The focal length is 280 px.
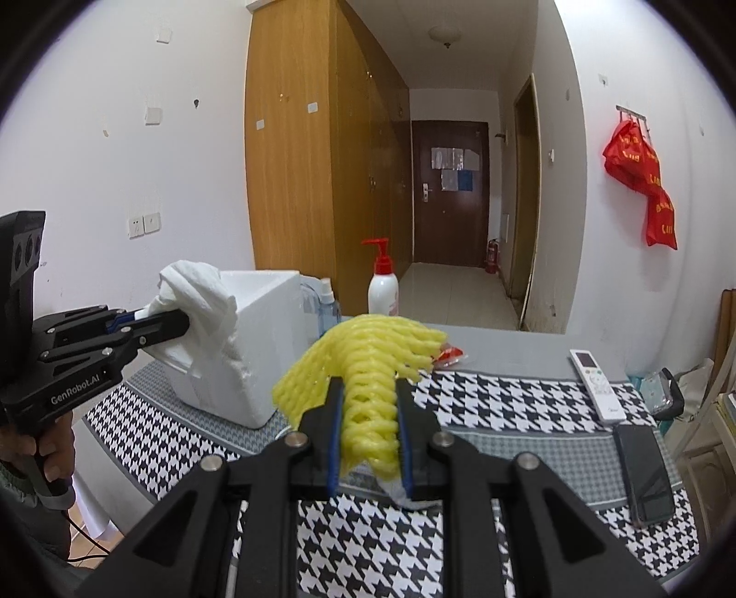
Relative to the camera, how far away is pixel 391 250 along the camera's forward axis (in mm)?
2731

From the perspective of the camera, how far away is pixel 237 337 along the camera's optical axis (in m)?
0.28

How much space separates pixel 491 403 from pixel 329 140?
1.42m

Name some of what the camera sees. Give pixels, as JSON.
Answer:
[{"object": "yellow foam net", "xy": [368, 364]}]

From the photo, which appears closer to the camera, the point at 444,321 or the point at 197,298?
the point at 197,298

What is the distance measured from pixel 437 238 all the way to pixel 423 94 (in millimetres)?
2104

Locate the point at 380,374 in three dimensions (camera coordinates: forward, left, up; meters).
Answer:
(0.113, -0.005, -0.025)

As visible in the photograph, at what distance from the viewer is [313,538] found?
0.637 ft

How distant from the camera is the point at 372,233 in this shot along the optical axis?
6.917 ft

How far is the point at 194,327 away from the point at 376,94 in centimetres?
244.4

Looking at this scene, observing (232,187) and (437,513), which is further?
(232,187)

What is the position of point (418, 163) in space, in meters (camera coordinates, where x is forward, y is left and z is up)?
(3.372, -0.672, 2.022)

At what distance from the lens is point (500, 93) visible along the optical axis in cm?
243.1

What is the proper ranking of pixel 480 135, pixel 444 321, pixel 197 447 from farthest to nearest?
pixel 480 135 → pixel 444 321 → pixel 197 447

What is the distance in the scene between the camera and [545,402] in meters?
0.34

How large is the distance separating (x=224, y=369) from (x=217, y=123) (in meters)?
1.56

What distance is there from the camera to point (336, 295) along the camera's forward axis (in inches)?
64.10

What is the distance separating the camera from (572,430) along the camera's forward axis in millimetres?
278
